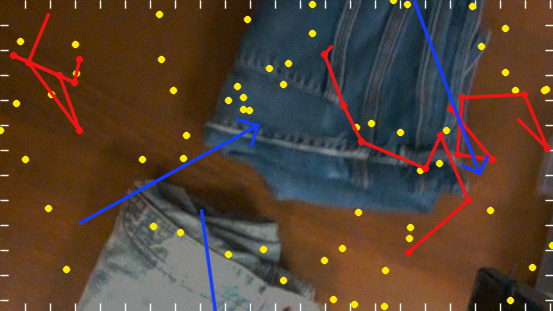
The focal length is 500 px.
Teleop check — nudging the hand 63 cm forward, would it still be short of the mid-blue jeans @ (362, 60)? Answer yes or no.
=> No
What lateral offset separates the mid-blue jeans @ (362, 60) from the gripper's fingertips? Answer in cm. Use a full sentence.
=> The side offset from the fingertips to the mid-blue jeans @ (362, 60) works out to 11.3 cm to the right.
